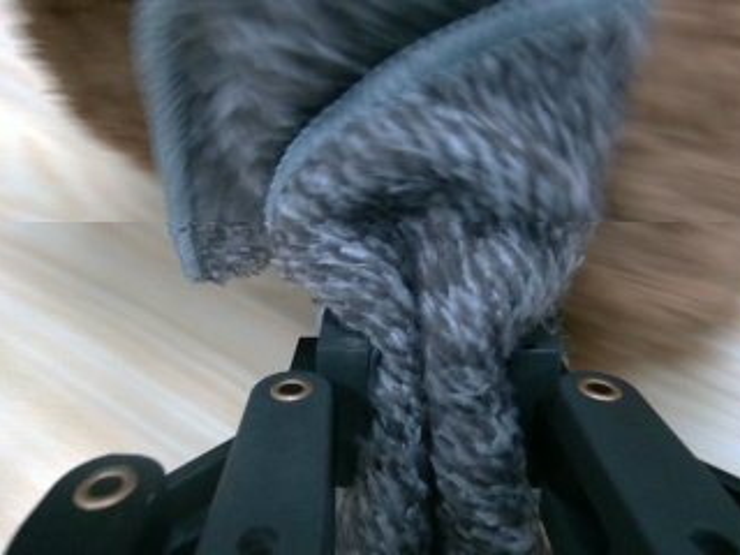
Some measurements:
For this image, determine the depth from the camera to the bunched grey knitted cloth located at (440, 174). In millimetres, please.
68
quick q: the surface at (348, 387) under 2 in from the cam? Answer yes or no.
no
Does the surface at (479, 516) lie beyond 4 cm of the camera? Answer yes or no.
yes
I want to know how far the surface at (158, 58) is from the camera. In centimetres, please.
7.5
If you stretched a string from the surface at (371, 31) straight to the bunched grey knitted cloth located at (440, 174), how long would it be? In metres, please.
0.025
